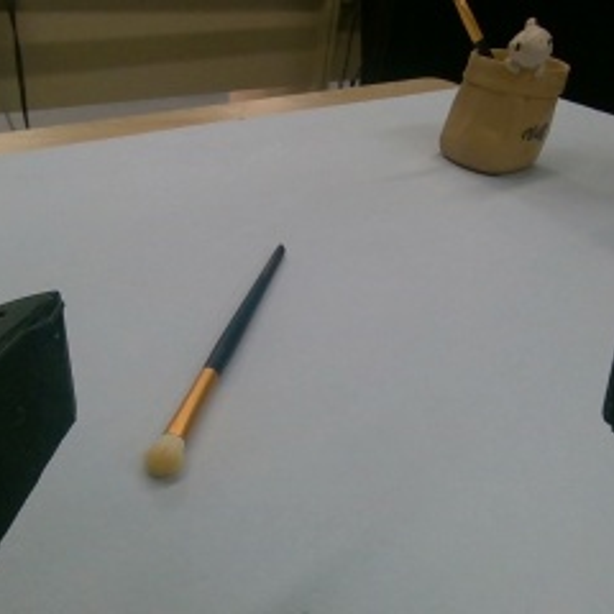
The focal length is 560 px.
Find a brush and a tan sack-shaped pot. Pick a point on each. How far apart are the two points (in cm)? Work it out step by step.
Brush: pixel (167, 451), depth ≈ 17.7 cm
Tan sack-shaped pot: pixel (495, 134), depth ≈ 40.6 cm
Difference across the image ≈ 25.9 cm
Depth difference = 40.6 − 17.7 = 22.9 cm
Total distance = √(difference across the image² + depth difference²) = √(25.9² + 22.9²) = 34.6 cm
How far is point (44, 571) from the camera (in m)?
0.152
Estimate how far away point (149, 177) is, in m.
0.364
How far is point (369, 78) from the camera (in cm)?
164.6
